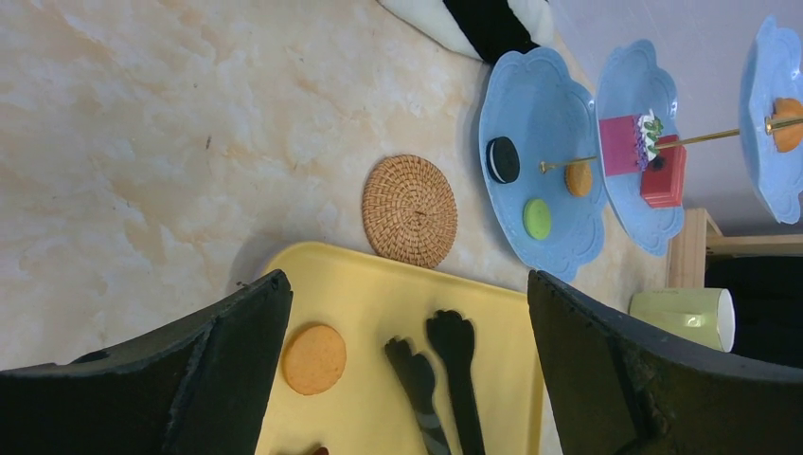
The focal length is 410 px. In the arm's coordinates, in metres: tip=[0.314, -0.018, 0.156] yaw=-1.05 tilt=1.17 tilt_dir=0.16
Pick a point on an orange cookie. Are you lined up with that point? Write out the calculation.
Orange cookie: pixel (313, 360)
Where the gripper would land, going straight down: (266, 287)
Gap right in the image ~ 0.028 m
Gap up in the image ~ -0.045 m
Image right, in the arm's axes = (cos(yaw), sin(yaw)) = (cos(-1.05), sin(-1.05)) = (0.498, -0.867)
Image up, in the arm's axes = (-sin(yaw), cos(yaw)) = (0.867, 0.498)
Move = gap right * image right + gap up * image up = 0.028 * (0.498, -0.867) + (-0.045) * (0.867, 0.498) = (-0.025, -0.047) m
New position = tip + move = (0.314, -0.018) + (-0.025, -0.047) = (0.289, -0.065) m
Distance to move = sqrt((-0.025)**2 + (-0.047)**2) = 0.053 m
Lined up (within 0.02 m)? 0.053 >= 0.02, so no
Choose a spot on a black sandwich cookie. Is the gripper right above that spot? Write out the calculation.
Black sandwich cookie: pixel (503, 165)
Where the gripper would land, going straight down: (266, 287)
Gap right in the image ~ 0.222 m
Gap up in the image ~ 0.122 m
Image right, in the arm's axes = (cos(yaw), sin(yaw)) = (cos(-1.05), sin(-1.05)) = (0.498, -0.867)
Image up, in the arm's axes = (-sin(yaw), cos(yaw)) = (0.867, 0.498)
Move = gap right * image right + gap up * image up = 0.222 * (0.498, -0.867) + 0.122 * (0.867, 0.498) = (0.216, -0.132) m
New position = tip + move = (0.314, -0.018) + (0.216, -0.132) = (0.530, -0.150) m
Distance to move = sqrt(0.216**2 + (-0.132)**2) = 0.253 m
Lined up (within 0.02 m)? 0.253 >= 0.02, so no
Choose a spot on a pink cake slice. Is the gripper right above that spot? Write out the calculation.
Pink cake slice: pixel (617, 128)
Where the gripper would land, going straight down: (266, 287)
Gap right in the image ~ 0.227 m
Gap up in the image ~ 0.126 m
Image right, in the arm's axes = (cos(yaw), sin(yaw)) = (cos(-1.05), sin(-1.05)) = (0.498, -0.867)
Image up, in the arm's axes = (-sin(yaw), cos(yaw)) = (0.867, 0.498)
Move = gap right * image right + gap up * image up = 0.227 * (0.498, -0.867) + 0.126 * (0.867, 0.498) = (0.222, -0.134) m
New position = tip + move = (0.314, -0.018) + (0.222, -0.134) = (0.536, -0.152) m
Distance to move = sqrt(0.222**2 + (-0.134)**2) = 0.259 m
Lined up (within 0.02 m)? 0.259 >= 0.02, so no
